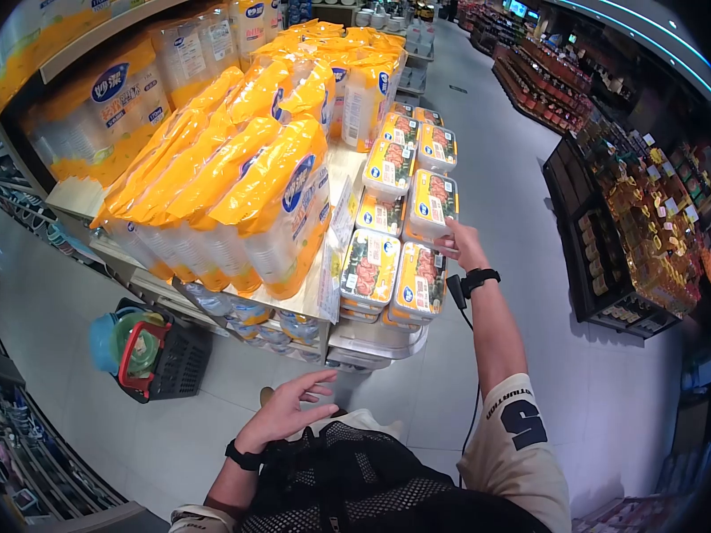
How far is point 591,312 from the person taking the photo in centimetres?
169.6

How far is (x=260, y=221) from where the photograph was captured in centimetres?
34.4

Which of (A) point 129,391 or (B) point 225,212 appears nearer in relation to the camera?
(B) point 225,212

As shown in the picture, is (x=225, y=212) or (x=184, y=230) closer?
(x=225, y=212)

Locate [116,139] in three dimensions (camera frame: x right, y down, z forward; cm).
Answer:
(-49.7, -26.8, 35.8)

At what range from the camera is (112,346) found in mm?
644

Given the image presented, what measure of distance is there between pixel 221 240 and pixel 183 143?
8.25 inches

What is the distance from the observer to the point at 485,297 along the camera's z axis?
434 mm

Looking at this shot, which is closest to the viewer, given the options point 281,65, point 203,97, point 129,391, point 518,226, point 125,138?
point 125,138

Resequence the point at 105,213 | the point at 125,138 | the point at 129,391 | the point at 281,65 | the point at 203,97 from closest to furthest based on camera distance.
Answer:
the point at 105,213 < the point at 125,138 < the point at 203,97 < the point at 281,65 < the point at 129,391

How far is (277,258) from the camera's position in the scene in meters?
0.45

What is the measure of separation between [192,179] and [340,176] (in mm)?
433

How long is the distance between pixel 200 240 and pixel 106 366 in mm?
870

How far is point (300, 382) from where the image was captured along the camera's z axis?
1.214 ft

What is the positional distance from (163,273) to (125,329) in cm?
51.7

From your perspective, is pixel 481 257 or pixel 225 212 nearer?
pixel 225 212

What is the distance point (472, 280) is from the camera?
0.48m

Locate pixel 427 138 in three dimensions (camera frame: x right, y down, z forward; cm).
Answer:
(21.9, -37.9, 73.2)

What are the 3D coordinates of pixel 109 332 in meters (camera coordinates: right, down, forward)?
(-0.862, 0.237, 0.649)

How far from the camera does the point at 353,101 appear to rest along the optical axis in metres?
0.64

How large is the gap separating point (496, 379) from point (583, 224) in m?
2.56

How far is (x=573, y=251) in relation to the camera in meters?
1.93

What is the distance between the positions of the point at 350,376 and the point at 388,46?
4.570ft
